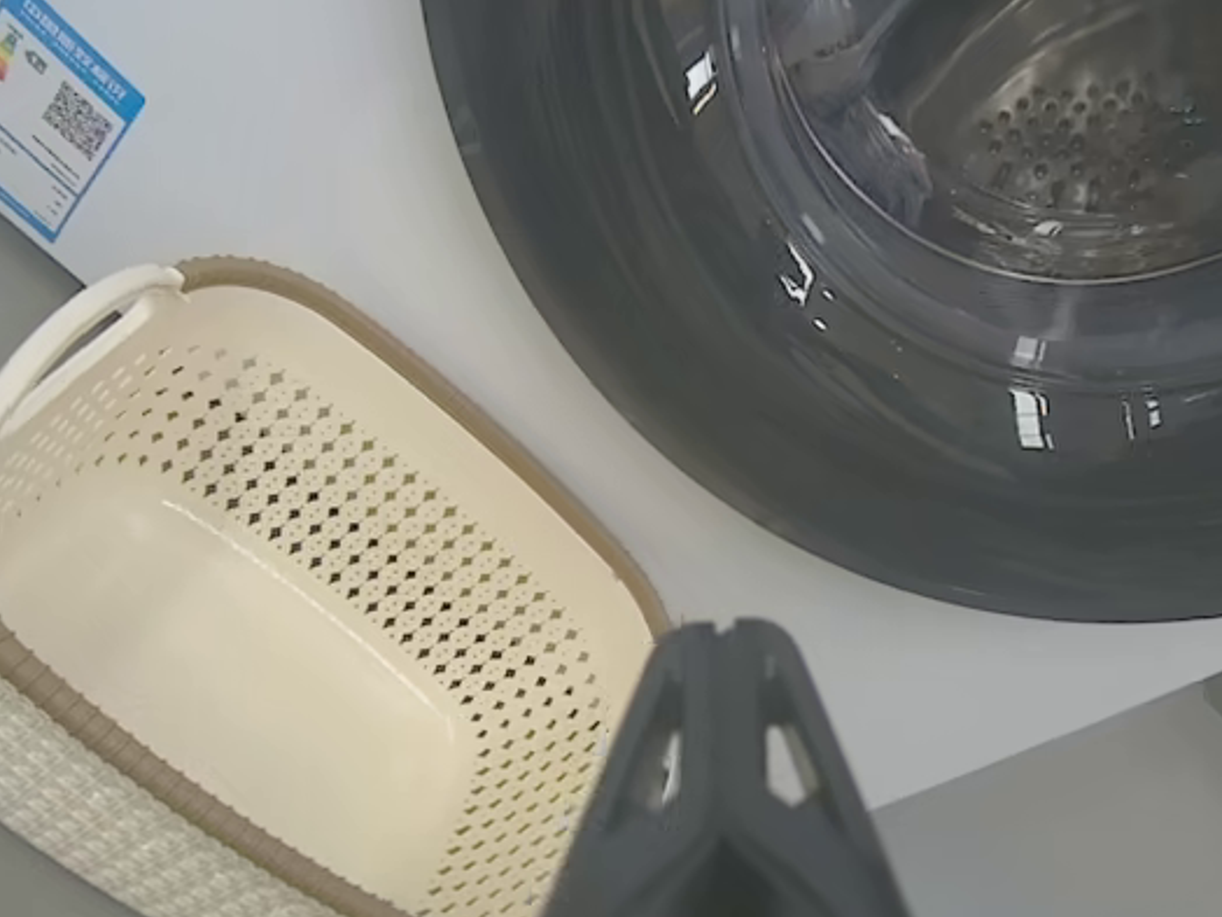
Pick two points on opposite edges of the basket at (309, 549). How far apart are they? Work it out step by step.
Actual size ~ 23.1 cm
Edge pixels: (131, 907), (407, 354)
Size in pixels = sqrt((407 - 131)**2 + (907 - 354)**2) = 618 px
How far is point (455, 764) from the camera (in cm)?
55.9
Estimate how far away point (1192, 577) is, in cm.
44.5
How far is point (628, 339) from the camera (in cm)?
43.1
